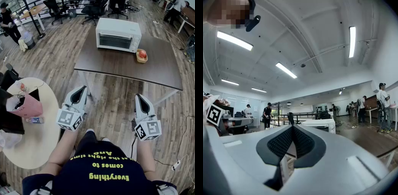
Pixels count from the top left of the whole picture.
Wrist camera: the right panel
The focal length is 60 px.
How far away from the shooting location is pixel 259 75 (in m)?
3.264

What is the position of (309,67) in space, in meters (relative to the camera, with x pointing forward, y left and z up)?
(3.088, -0.521, 1.748)

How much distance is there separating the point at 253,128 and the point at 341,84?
6.148 metres

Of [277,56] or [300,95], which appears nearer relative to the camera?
[277,56]

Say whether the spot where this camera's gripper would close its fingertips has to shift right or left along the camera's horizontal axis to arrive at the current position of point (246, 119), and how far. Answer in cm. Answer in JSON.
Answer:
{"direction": "left", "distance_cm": 19.5}

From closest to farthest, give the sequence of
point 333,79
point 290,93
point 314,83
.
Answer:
1. point 333,79
2. point 314,83
3. point 290,93

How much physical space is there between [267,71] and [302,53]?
2364 millimetres

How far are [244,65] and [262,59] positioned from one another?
1.329 m

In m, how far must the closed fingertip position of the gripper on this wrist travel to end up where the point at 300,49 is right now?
2.824

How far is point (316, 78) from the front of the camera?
343.8 cm

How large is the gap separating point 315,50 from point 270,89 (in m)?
5.104

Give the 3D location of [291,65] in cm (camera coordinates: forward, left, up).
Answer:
(288.9, 49.1, 176.6)

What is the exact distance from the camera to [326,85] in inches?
120.61

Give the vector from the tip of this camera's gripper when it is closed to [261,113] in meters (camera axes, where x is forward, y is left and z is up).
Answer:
(4.559, 3.650, -1.576)

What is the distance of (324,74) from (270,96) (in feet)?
17.099

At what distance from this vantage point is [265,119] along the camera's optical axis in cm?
294.5

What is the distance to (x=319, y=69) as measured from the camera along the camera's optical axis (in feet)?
10.007

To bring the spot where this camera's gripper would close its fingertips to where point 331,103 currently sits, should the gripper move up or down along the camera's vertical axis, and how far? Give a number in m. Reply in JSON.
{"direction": "down", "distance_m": 0.491}

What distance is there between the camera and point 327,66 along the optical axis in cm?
295.8

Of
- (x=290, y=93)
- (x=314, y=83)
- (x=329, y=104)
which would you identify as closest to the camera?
(x=314, y=83)

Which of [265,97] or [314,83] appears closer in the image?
[314,83]

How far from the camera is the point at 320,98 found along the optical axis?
17.565 feet

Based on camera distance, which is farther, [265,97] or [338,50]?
[265,97]

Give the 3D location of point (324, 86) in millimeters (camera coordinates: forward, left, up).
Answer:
(3113, -1345, 581)

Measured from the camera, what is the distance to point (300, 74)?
3.756m

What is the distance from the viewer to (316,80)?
3.401 meters

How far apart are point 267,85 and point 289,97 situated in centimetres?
239.9
